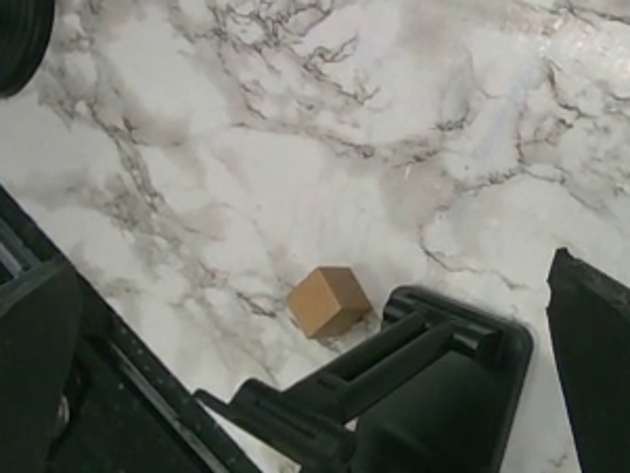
(1) How much jaw opening does the small wooden cube require?
Solution: about 3.4 centimetres
